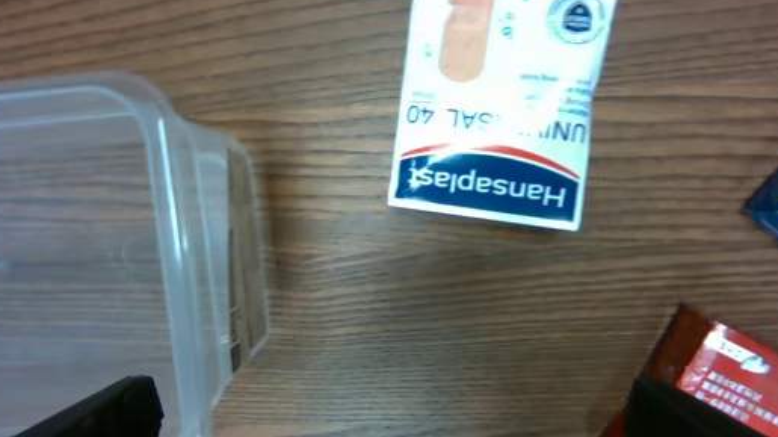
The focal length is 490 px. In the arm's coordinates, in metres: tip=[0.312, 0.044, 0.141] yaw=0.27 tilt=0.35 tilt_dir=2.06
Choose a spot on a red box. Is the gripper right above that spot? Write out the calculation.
Red box: at (777, 395)
Going straight down, the gripper lands at: (410, 267)
Gap right in the picture ≈ 0.154 m
Gap up in the picture ≈ -0.046 m
Picture right, in the arm's axes = (cos(yaw), sin(yaw)) = (cos(0.27), sin(0.27)) = (0.964, 0.267)
Picture up, in the arm's axes = (-sin(yaw), cos(yaw)) = (-0.267, 0.964)
Move = gap right × picture right + gap up × picture up = 0.154 × (0.964, 0.267) + (-0.046) × (-0.267, 0.964) = (0.161, -0.003) m
New position = tip + move = (0.312, 0.044) + (0.161, -0.003) = (0.473, 0.041) m
Distance to move = √(0.161² + (-0.003)²) = 0.161 m
Lined up (within 0.02 m)? 0.161 ≥ 0.02, so no
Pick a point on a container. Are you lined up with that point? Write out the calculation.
Container: at (85, 272)
Going straight down, the gripper lands at: (410, 267)
Gap right in the picture ≈ -0.177 m
Gap up in the picture ≈ -0.007 m
Picture right, in the arm's axes = (cos(yaw), sin(yaw)) = (cos(0.27), sin(0.27)) = (0.964, 0.267)
Picture up, in the arm's axes = (-sin(yaw), cos(yaw)) = (-0.267, 0.964)
Move = gap right × picture right + gap up × picture up = -0.177 × (0.964, 0.267) + (-0.007) × (-0.267, 0.964) = (-0.169, -0.054) m
New position = tip + move = (0.312, 0.044) + (-0.169, -0.054) = (0.143, -0.010) m
Distance to move = √((-0.169)² + (-0.054)²) = 0.177 m
Lined up (within 0.02 m)? 0.177 ≥ 0.02, so no
